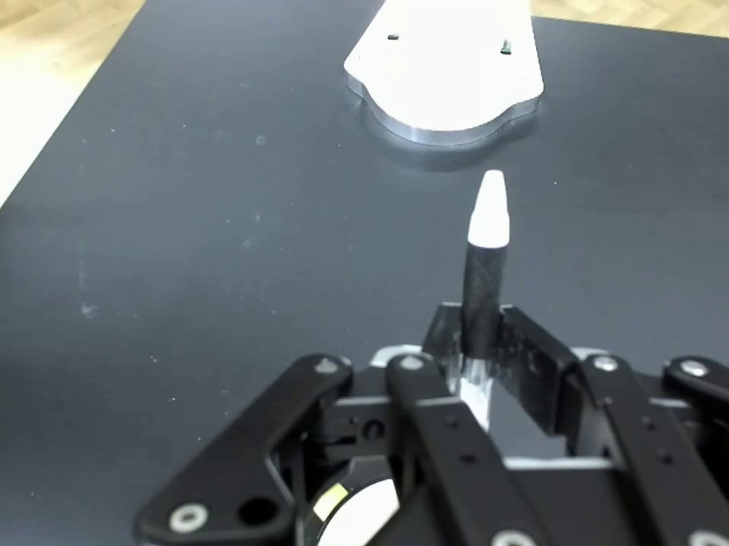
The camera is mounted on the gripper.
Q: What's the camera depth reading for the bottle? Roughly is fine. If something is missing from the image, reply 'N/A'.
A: N/A
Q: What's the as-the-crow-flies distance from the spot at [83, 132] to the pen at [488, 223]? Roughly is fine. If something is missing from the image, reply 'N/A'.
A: 493 mm.
